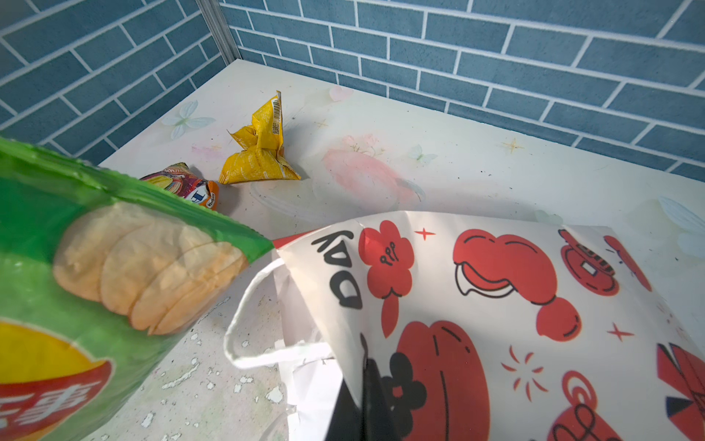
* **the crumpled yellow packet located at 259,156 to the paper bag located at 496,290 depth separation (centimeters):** 21.6
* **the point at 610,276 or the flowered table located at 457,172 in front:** point at 610,276
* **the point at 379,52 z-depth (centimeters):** 45.6
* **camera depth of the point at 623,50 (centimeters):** 30.6
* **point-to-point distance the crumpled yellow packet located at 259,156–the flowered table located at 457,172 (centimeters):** 29.4
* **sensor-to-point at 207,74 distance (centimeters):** 61.9
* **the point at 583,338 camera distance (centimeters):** 12.2
